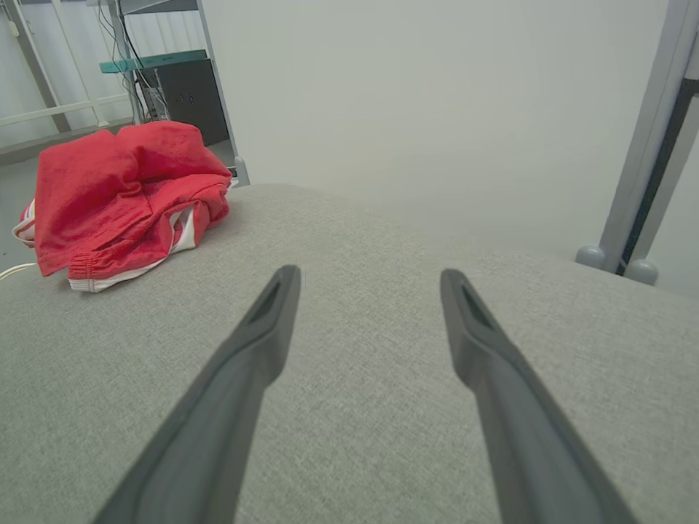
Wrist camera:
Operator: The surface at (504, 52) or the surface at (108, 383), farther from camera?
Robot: the surface at (504, 52)
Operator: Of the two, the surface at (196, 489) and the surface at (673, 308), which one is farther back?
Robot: the surface at (673, 308)
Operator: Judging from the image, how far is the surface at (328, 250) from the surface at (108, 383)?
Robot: 20.2 centimetres
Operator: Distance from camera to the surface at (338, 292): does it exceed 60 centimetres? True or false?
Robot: false
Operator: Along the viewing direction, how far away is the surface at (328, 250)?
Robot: 35.7 centimetres
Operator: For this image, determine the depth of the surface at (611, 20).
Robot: 40.3 centimetres
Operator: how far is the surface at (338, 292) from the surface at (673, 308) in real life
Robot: 26.4 centimetres
